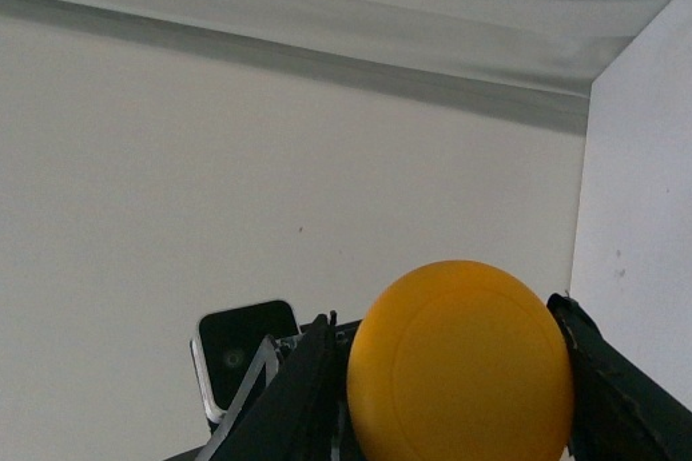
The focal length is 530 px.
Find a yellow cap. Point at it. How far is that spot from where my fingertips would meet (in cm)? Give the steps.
Where the fingertips would meet: pixel (419, 322), depth ≈ 10.0 cm
Yellow cap: pixel (461, 380), depth ≈ 8.2 cm
Ahead = object depth − fingertip depth = 8.2 − 10.0 = -1.8 cm
Right of the fingertips ≈ 0.5 cm
Down from the fingertips ≈ 0.5 cm
Distance = √(ahead² + right² + down²) = √((-1.8)² + 0.5² + 0.5²) = 1.9 cm
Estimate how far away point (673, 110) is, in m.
0.59
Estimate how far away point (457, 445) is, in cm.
8.0
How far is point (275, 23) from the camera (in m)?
0.80
